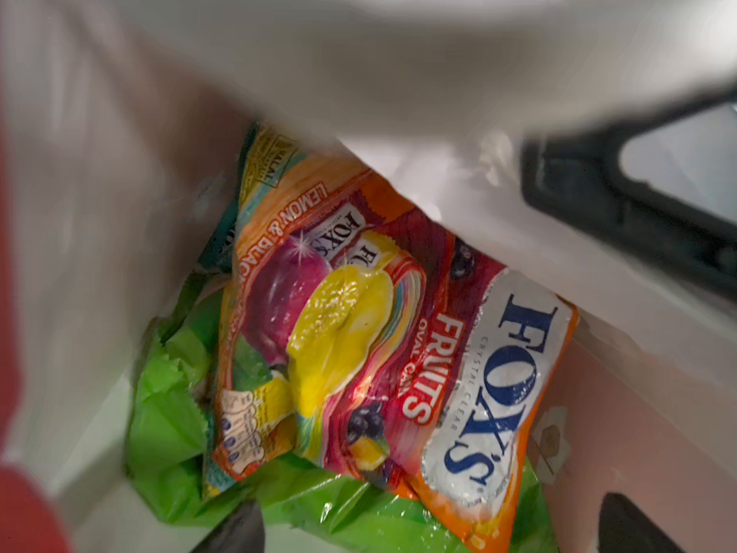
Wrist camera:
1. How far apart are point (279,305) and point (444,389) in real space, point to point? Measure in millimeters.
61 millimeters
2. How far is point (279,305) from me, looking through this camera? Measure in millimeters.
138 millimeters
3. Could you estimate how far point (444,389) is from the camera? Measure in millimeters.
133 millimeters
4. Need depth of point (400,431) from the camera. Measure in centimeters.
14 centimeters
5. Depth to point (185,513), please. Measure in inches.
7 inches
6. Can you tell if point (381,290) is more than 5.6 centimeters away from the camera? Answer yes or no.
Yes
